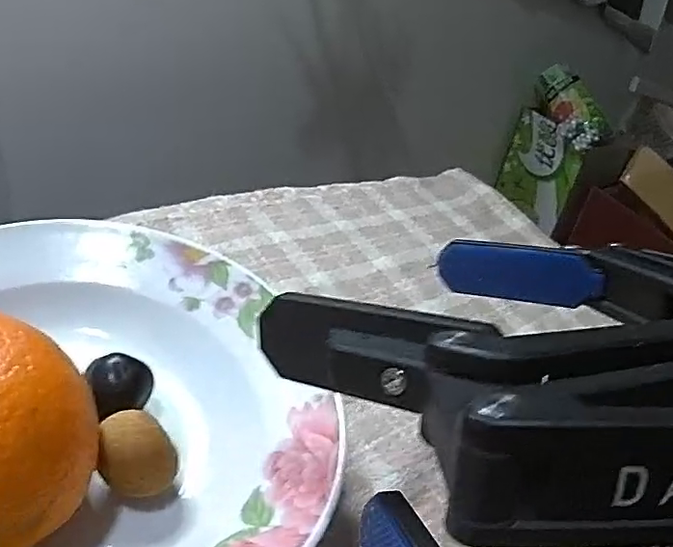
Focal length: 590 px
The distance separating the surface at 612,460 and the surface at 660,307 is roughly ten centimetres.
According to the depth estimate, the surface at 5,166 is forty-one centimetres from the camera.
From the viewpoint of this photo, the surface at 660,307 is fifteen centimetres away.
